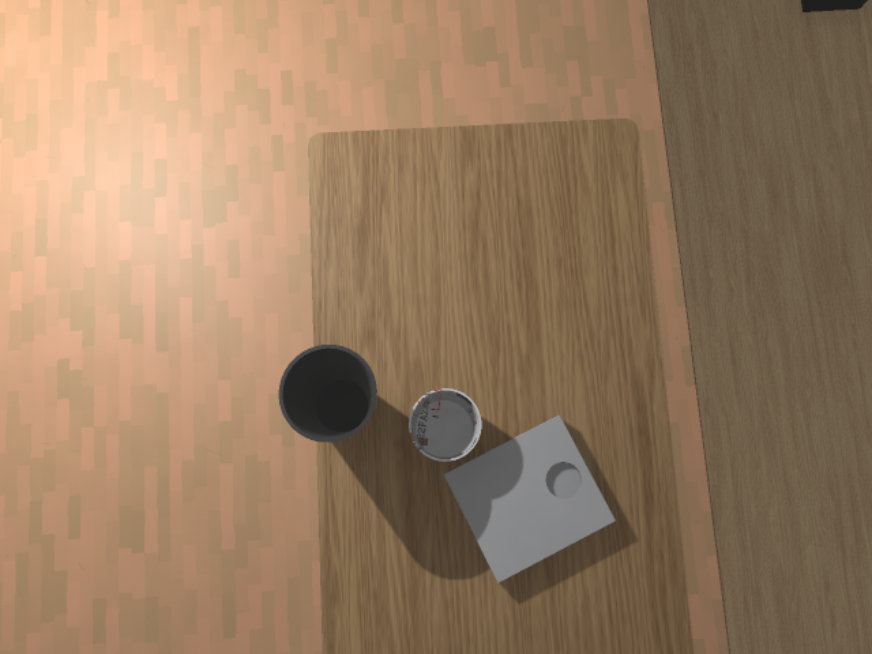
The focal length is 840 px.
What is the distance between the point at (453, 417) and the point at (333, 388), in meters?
0.106
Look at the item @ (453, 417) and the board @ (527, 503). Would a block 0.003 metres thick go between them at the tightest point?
Yes.
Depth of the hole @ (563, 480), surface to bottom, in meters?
0.007
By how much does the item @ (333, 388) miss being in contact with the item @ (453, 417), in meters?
0.030
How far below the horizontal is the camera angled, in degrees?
79
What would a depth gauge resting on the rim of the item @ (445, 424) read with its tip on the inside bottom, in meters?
0.049
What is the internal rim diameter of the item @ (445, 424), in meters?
0.055
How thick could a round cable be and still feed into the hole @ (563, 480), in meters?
0.030
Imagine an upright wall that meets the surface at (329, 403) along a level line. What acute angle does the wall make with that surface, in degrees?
90
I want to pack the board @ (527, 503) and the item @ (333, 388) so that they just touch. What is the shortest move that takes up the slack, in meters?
0.077
